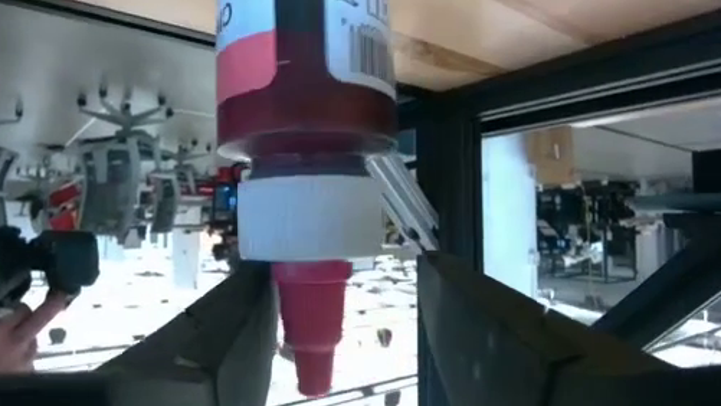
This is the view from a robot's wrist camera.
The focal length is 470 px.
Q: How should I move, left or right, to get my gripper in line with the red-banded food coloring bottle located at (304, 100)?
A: Left
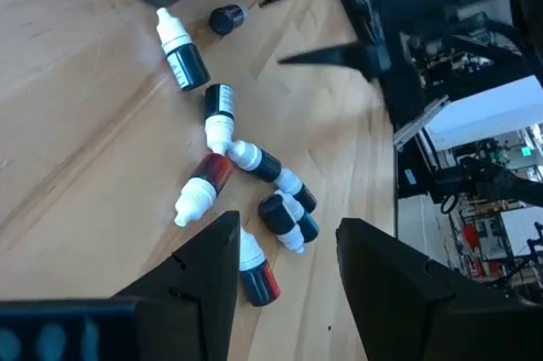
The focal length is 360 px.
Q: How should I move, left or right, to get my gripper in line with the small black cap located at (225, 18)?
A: Left
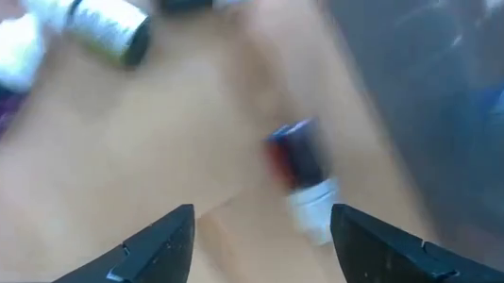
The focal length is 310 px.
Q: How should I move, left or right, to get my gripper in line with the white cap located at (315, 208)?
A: Right
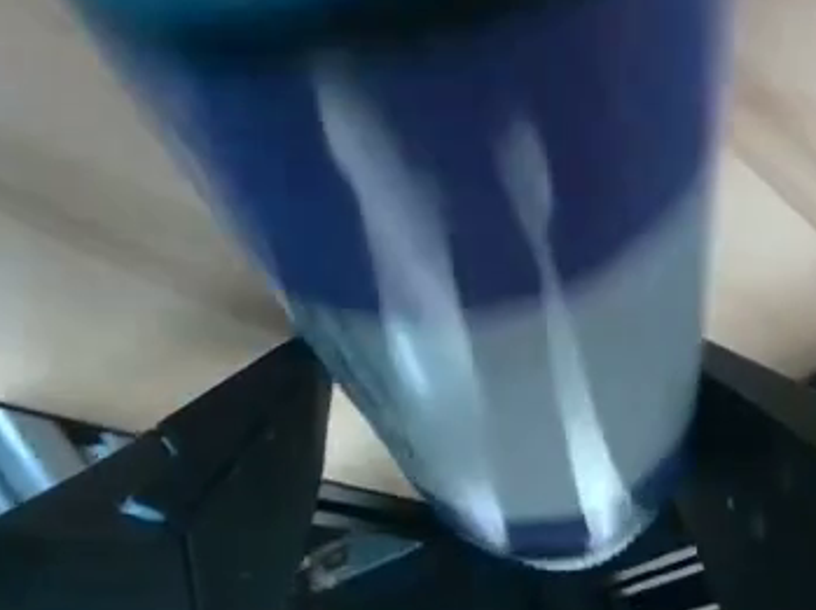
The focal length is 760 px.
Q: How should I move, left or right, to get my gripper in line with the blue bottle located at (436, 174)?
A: Left
